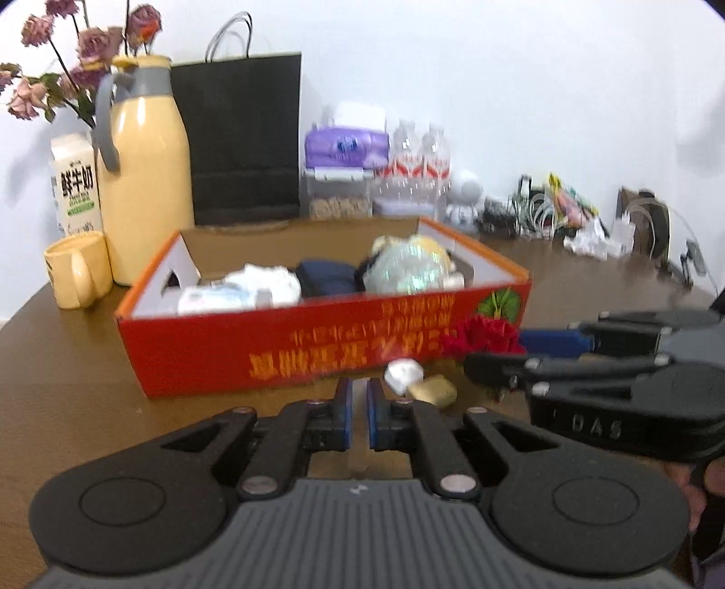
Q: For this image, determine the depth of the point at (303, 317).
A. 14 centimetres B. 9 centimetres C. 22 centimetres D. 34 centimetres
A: C. 22 centimetres
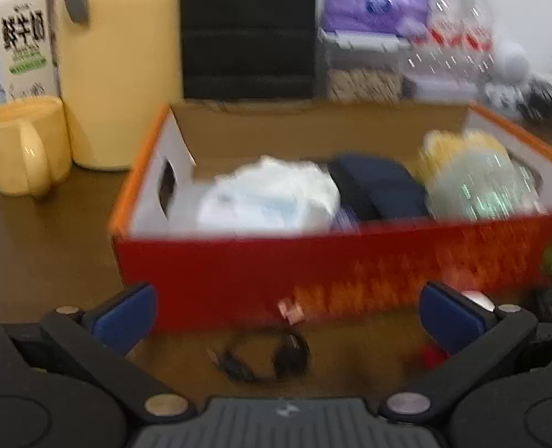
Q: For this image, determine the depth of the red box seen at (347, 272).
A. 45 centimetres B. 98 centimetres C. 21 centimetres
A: C. 21 centimetres
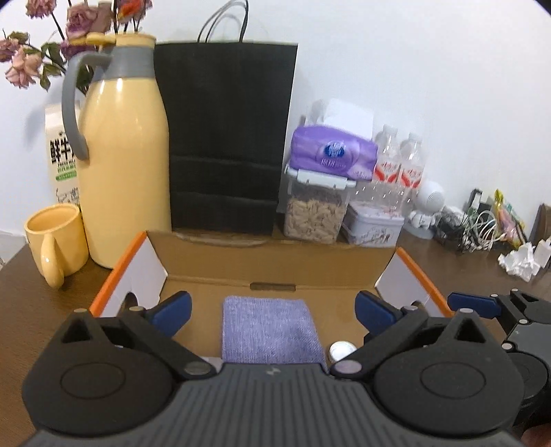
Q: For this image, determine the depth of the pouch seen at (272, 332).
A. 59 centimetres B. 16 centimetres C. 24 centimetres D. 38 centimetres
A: C. 24 centimetres
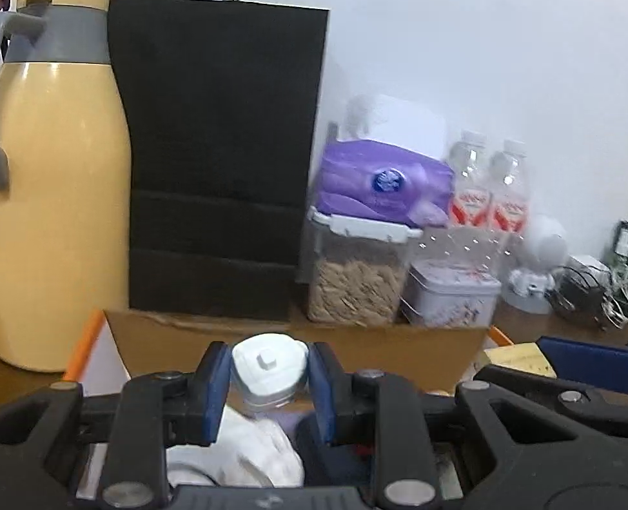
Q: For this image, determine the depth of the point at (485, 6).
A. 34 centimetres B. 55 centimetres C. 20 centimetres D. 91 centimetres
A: B. 55 centimetres
